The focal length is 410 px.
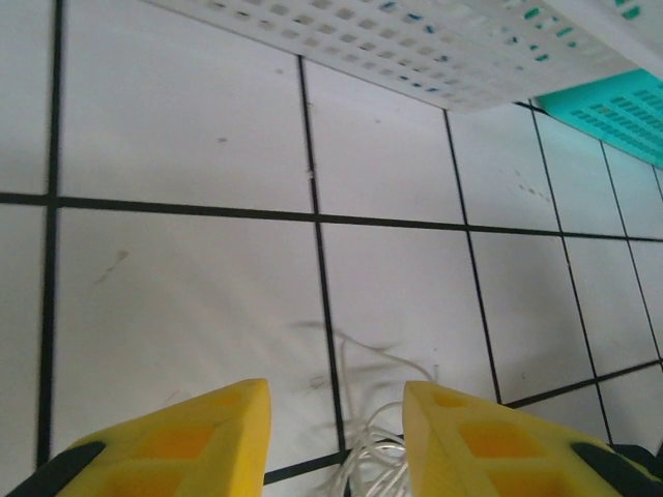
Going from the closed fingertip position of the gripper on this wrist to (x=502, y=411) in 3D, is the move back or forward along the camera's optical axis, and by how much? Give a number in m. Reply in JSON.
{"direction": "back", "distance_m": 0.019}

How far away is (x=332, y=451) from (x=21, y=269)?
0.127m

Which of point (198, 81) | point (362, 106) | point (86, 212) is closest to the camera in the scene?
point (86, 212)

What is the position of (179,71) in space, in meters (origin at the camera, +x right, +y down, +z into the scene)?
(-0.061, -0.073, 0.166)

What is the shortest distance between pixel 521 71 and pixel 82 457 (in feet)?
0.695

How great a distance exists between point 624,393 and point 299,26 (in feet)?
1.019

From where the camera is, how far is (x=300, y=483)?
0.153 m

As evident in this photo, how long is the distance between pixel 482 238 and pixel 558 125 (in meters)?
0.155

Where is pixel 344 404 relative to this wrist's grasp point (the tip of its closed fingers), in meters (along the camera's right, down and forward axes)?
(0.005, 0.029, 0.076)

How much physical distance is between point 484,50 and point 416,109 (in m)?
0.068

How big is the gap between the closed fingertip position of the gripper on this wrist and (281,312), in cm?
7.5

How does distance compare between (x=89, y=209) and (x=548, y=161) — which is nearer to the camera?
(x=89, y=209)

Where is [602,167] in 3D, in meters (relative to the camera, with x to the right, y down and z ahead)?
(0.234, -0.072, 0.348)

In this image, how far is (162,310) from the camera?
14.2cm

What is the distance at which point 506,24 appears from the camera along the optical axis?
5.94 inches

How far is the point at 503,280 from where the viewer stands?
0.796 ft

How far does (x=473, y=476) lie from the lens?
56mm

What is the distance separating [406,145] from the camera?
22.6 centimetres

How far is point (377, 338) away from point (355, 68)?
5.20 inches

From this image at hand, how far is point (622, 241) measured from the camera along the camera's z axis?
0.334 meters

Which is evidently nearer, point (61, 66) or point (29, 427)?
point (29, 427)

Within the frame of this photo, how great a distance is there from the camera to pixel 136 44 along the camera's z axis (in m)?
0.160

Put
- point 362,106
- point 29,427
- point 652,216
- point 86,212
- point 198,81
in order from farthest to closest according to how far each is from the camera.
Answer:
1. point 652,216
2. point 362,106
3. point 198,81
4. point 86,212
5. point 29,427

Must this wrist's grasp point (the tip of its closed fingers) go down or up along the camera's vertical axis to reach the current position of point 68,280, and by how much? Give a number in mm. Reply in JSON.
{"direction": "up", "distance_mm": 25}

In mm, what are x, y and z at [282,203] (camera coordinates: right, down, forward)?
(-20, -20, 177)

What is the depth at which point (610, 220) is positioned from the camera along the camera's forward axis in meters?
0.333

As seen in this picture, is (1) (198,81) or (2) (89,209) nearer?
(2) (89,209)
